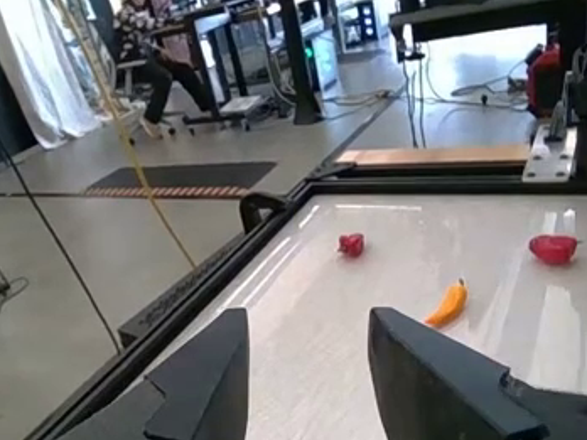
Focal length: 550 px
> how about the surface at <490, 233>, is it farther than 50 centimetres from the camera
Yes
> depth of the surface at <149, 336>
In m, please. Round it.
0.56 metres
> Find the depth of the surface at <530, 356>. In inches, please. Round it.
17 inches
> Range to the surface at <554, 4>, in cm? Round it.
118 centimetres
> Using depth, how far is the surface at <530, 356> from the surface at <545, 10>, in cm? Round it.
99 centimetres
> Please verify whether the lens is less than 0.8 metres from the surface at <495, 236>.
Yes
